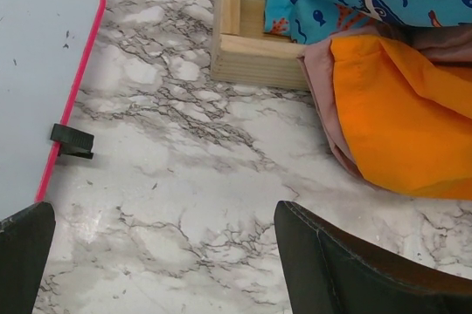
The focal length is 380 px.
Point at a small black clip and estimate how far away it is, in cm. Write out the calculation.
Position in the image: (71, 141)
Edge pixels: (50, 138), (93, 144)
Apparent size = √((93 − 50)² + (144 − 138)²) = 43 px
Actual size ≈ 3.2 cm
Depth = focal length × actual size / apparent size = 380 × 3.2 / 43 = 28.3 cm
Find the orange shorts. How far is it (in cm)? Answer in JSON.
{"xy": [440, 124], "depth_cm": 27.6}
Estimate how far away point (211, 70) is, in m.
0.349
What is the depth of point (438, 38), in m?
0.248
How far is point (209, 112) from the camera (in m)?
0.352
